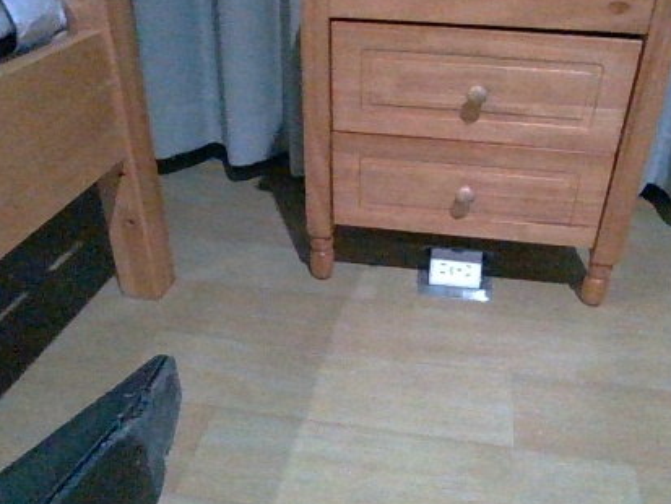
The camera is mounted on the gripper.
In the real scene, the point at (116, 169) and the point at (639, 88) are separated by 64.8 centimeters, point to point.
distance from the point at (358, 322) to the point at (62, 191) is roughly 41.9 centimeters
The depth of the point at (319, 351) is 86.4 centimeters.
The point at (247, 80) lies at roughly 117.1 centimeters from the camera.
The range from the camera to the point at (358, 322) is 92.0 centimeters.
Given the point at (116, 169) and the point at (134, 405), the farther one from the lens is the point at (116, 169).
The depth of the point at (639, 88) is 73.8 centimeters.
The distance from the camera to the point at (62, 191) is 71.9 centimeters.
